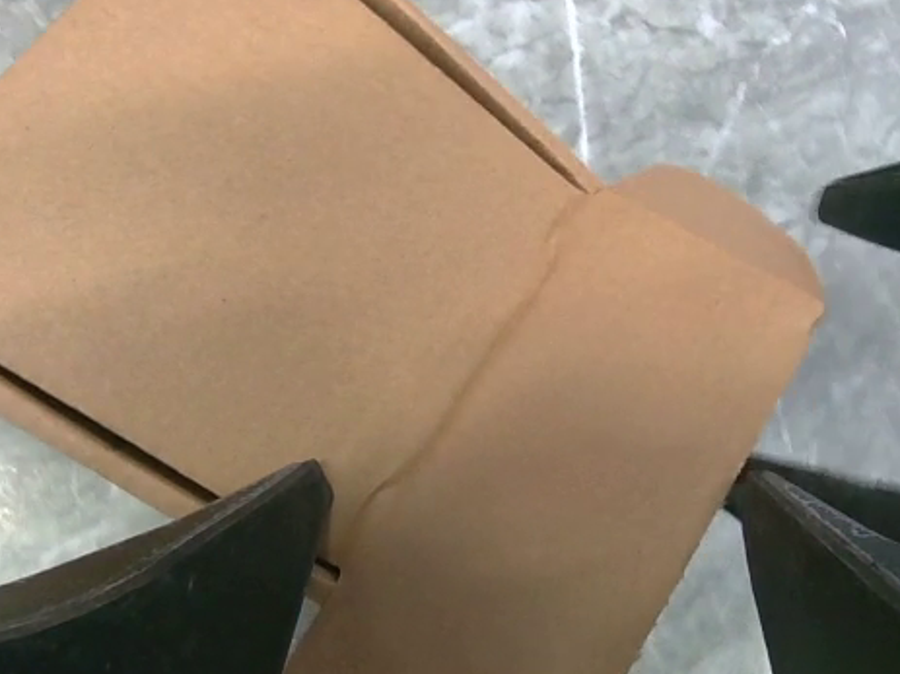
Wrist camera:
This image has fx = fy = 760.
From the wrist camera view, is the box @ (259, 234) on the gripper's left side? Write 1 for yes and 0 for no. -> 1
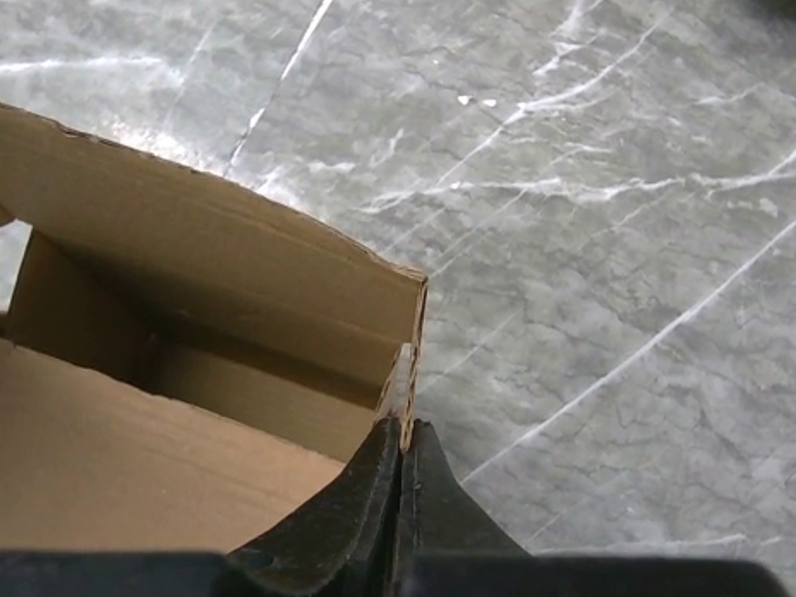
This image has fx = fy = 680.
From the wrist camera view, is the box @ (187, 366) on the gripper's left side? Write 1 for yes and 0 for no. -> 1
